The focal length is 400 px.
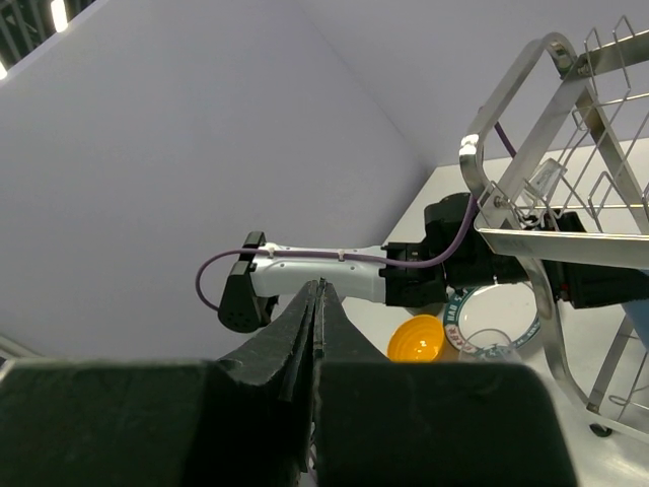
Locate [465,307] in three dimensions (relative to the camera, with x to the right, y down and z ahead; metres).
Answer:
(0.261, 0.130, 0.777)

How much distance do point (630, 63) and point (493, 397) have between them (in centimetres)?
47.2

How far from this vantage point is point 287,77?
103.7 cm

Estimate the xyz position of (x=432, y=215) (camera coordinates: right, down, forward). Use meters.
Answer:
(0.113, -0.029, 0.453)

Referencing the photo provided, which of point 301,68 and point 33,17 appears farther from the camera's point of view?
point 33,17

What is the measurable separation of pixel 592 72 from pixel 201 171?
2.566 ft

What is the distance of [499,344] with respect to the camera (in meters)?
0.672

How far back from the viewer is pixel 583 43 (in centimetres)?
70.6

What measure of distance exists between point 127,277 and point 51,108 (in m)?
0.369

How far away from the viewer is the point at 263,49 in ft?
3.281

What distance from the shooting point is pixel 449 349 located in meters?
0.717

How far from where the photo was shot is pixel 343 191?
1.129 meters

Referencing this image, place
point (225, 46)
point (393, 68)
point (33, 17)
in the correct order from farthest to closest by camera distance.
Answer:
point (33, 17) → point (393, 68) → point (225, 46)

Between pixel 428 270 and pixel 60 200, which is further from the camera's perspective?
pixel 60 200

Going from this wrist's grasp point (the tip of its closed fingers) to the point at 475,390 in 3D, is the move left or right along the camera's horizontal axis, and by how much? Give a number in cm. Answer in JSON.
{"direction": "right", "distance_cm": 1.7}

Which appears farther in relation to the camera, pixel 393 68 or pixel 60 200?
pixel 393 68

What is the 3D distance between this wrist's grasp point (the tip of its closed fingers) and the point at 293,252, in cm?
38.0

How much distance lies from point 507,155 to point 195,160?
0.779 metres

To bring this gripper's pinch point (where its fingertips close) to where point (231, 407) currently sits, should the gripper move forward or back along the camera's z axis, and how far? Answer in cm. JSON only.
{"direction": "back", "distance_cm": 10.8}

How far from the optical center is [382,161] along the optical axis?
47.11 inches

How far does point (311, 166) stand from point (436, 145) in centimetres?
38.2

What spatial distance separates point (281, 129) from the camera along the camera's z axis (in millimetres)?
1032

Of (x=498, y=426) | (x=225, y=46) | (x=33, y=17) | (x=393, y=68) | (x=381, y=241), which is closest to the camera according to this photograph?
(x=498, y=426)

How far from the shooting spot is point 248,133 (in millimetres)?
989

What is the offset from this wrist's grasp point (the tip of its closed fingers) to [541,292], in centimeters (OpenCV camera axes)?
(22.2, 3.5, 26.1)

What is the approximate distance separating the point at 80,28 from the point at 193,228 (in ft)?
1.523

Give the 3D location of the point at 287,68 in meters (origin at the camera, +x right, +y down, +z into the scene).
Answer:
(-0.118, -0.451, 1.036)
